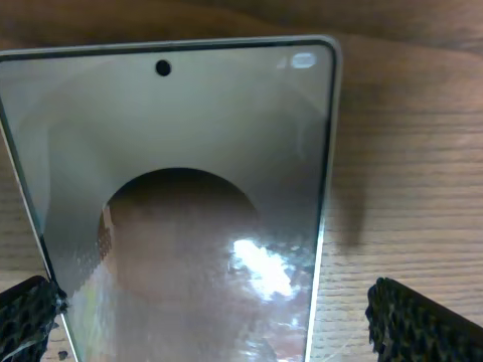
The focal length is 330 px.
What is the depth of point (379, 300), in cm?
9.2
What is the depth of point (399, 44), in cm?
8.2
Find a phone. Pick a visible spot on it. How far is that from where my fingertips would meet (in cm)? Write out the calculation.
Where the fingertips would meet: pixel (211, 296), depth ≈ 9.5 cm
Phone: pixel (168, 135), depth ≈ 8.0 cm
Forward = object depth - fingertip depth = 8.0 - 9.5 = -1.5 cm
Right of the fingertips ≈ -1.0 cm
Down from the fingertips ≈ -4.5 cm
Total distance = √(forward² + right² + down²) = √((-1.5)² + (-1.0)² + (-4.5)²) = 4.8 cm
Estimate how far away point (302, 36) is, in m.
0.076
